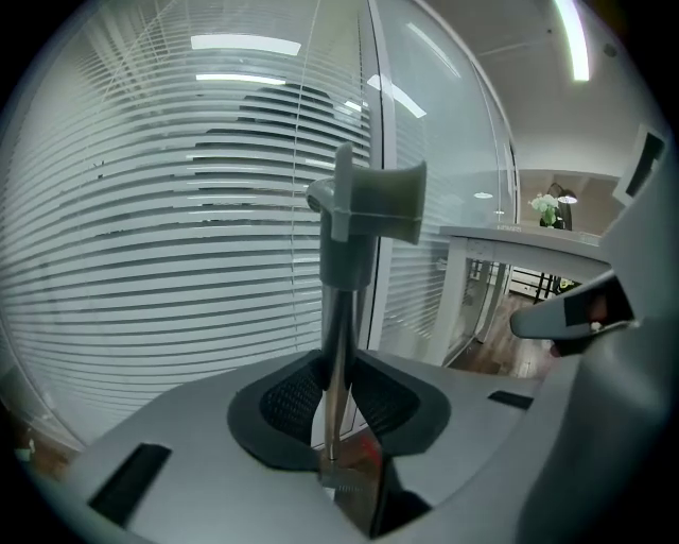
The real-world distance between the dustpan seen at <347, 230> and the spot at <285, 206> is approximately 19.8 centimeters.
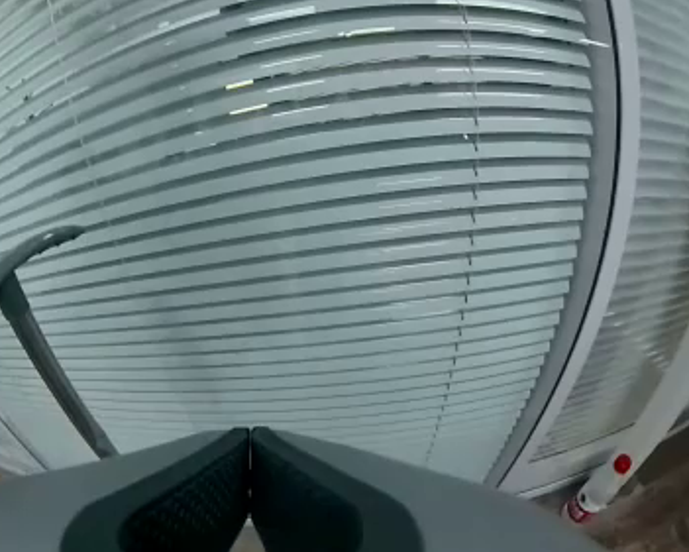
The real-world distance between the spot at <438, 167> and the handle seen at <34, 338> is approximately 36.5 centimeters.
